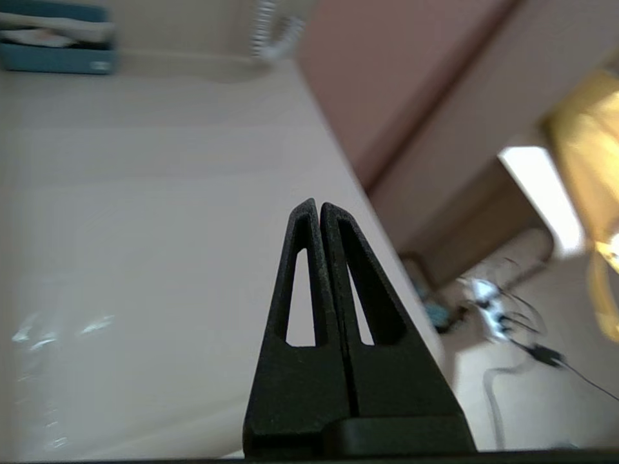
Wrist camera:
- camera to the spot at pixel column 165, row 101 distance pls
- Around 49 cm.
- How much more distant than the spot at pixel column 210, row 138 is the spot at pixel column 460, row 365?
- Around 80 cm.
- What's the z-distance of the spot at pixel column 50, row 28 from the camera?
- Around 41 cm.
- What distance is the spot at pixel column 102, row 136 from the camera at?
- Around 43 cm.
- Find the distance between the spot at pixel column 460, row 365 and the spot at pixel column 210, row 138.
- Around 112 cm.
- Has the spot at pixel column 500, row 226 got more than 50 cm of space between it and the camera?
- Yes.
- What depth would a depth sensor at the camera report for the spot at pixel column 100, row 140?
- Around 43 cm.
